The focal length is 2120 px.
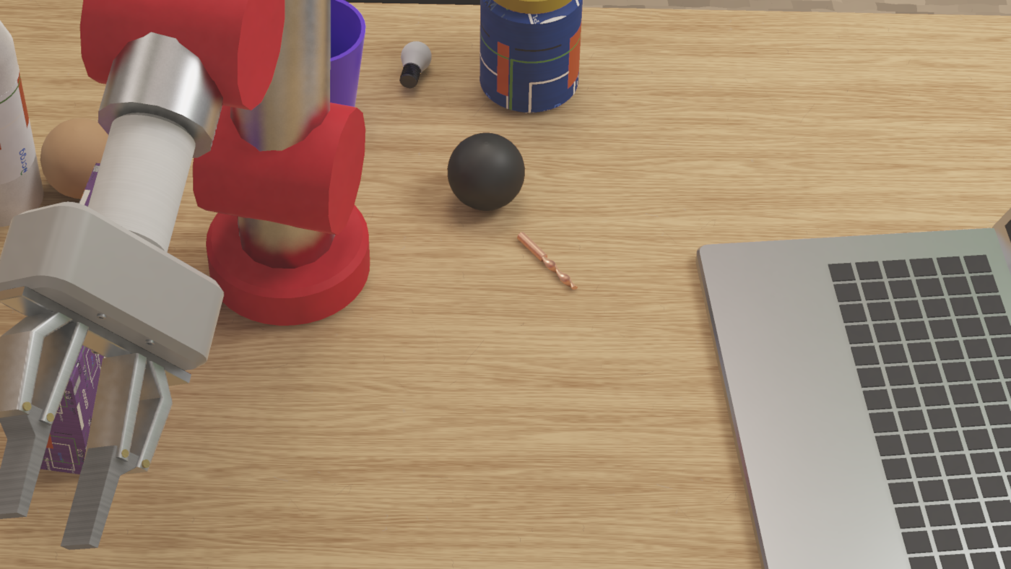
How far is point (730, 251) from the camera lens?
1.47 metres

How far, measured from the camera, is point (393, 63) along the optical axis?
5.294ft

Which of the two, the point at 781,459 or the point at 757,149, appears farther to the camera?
the point at 757,149

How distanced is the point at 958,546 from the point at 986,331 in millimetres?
183

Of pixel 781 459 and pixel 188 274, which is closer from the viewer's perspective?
pixel 188 274

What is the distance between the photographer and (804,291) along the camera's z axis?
4.729ft

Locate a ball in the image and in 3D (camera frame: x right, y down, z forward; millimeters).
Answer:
(486, 171), at (-13, -78, 1467)

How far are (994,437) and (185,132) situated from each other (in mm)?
557

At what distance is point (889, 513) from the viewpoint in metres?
1.31

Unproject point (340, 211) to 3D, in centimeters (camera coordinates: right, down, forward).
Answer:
(-10.7, -4.7, 138.3)

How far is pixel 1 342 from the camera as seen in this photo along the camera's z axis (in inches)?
42.73

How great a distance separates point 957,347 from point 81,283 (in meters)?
0.61

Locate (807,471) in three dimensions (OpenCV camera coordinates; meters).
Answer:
(0.190, 0.117, 1.336)

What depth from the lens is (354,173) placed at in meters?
1.40

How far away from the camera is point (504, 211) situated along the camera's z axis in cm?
150.6

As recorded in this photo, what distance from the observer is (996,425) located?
136.3cm

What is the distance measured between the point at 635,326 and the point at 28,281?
0.49 meters

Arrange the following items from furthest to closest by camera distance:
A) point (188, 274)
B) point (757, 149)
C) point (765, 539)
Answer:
point (757, 149) → point (765, 539) → point (188, 274)
